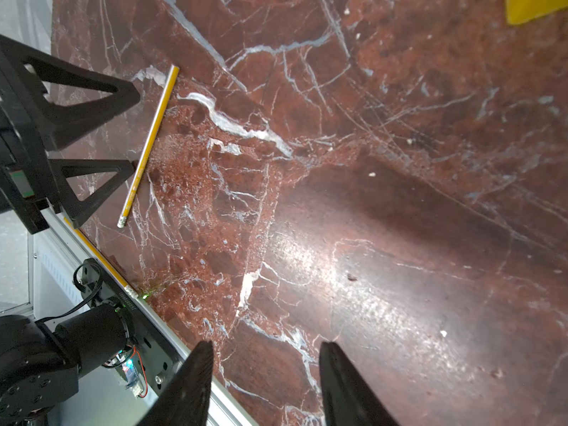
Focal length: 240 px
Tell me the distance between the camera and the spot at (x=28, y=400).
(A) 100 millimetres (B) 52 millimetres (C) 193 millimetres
C
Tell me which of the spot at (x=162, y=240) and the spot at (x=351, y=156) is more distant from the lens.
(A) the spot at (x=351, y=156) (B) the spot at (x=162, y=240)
B
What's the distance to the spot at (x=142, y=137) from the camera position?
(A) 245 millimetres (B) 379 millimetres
A
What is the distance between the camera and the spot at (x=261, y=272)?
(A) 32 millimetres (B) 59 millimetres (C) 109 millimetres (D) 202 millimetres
D
